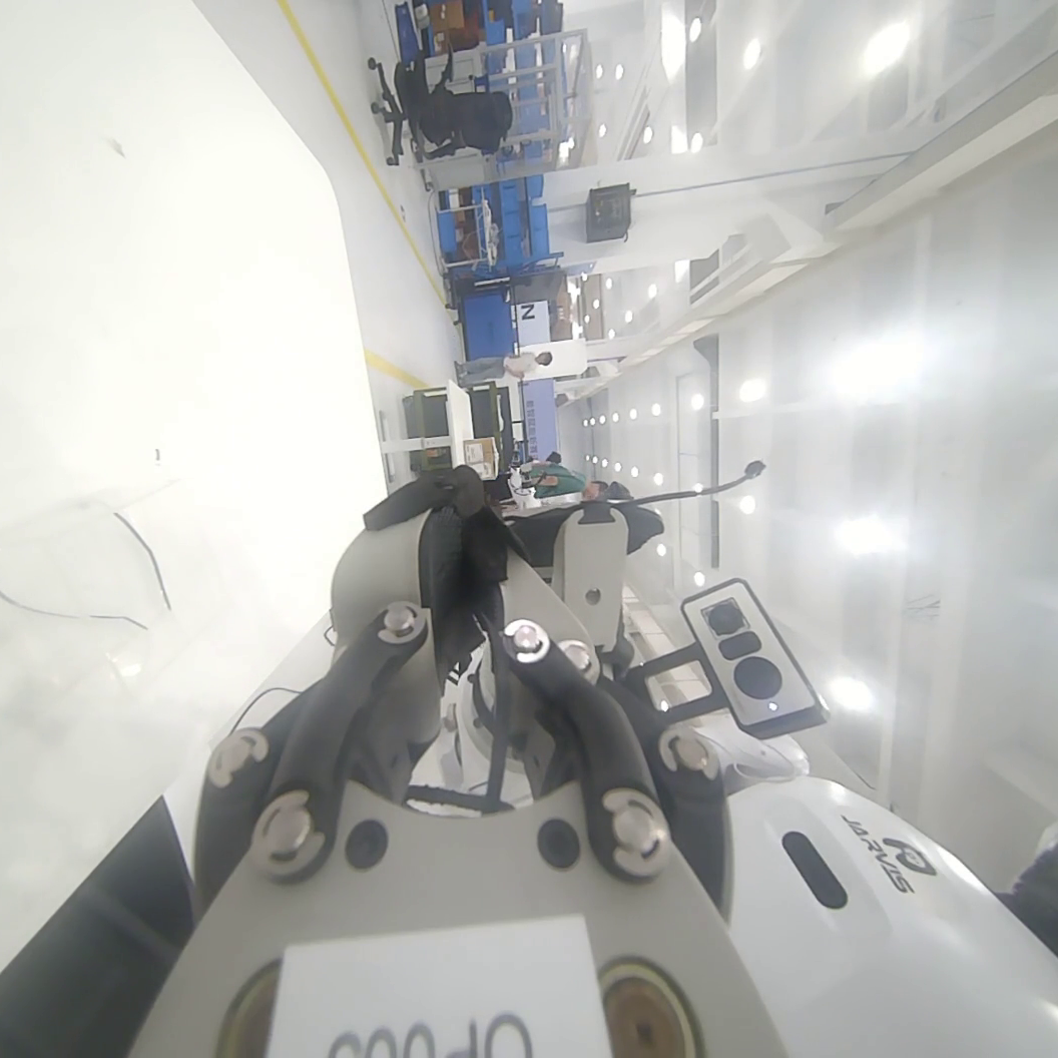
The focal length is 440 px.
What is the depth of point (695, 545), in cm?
609.9
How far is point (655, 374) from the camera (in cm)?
659.1
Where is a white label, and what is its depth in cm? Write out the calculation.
Position in the image: (510, 990)
Endpoints: (280, 986), (597, 986)
Size in pixels = 597 − 280 = 317 px
Real size ≈ 3.4 cm
Depth = focal length × real size / size in pixels = 440 × 3.4 / 317 = 4.7 cm
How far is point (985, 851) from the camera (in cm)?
328.4
